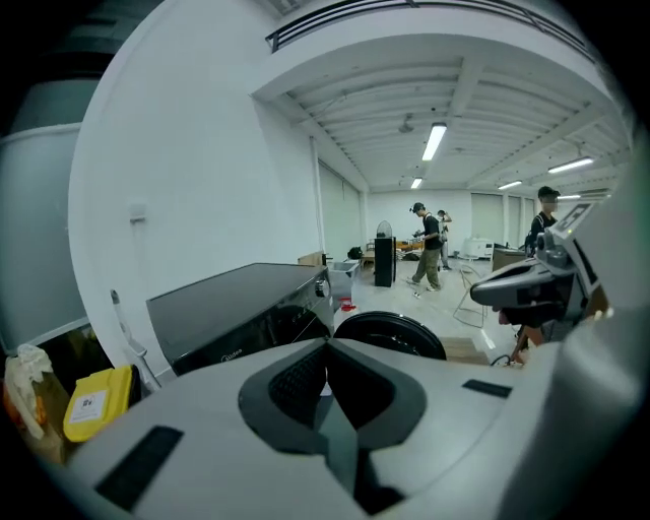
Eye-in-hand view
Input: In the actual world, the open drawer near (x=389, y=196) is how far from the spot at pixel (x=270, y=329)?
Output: I can't spot any open drawer.
